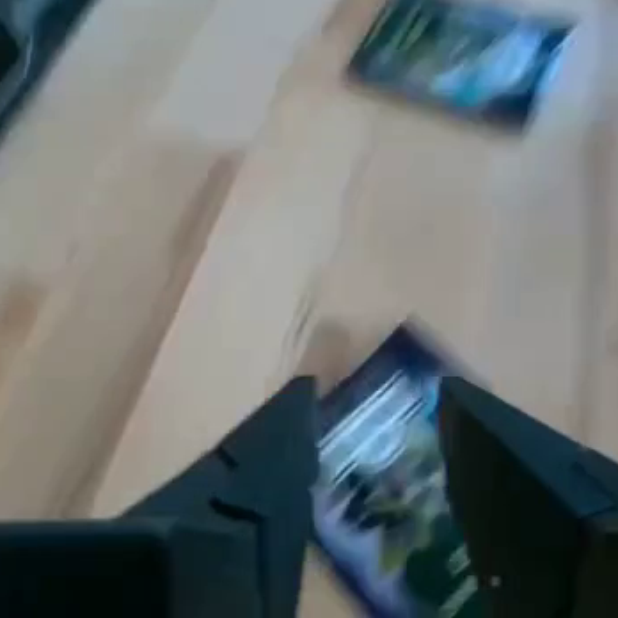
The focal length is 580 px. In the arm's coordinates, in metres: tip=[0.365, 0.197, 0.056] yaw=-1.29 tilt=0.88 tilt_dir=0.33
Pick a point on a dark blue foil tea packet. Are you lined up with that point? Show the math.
Dark blue foil tea packet: pixel (457, 52)
Spot straight below the gripper: (385, 468)
Error right in the image ≈ 0.036 m
Error up in the image ≈ 0.160 m
Image right, in the arm's axes = (cos(yaw), sin(yaw)) = (cos(-1.29), sin(-1.29)) = (0.277, -0.961)
Image up, in the arm's axes = (-sin(yaw), cos(yaw)) = (0.961, 0.277)
Move = error right * image right + error up * image up = 0.036 * (0.277, -0.961) + 0.160 * (0.961, 0.277) = (0.164, 0.010) m
Goal = tip + move = (0.365, 0.197) + (0.164, 0.010) = (0.529, 0.207) m
Length of the move = sqrt(0.164^2 + 0.010^2) = 0.164 m
Lined up (within 0.02 m)? 0.164 >= 0.02, so no
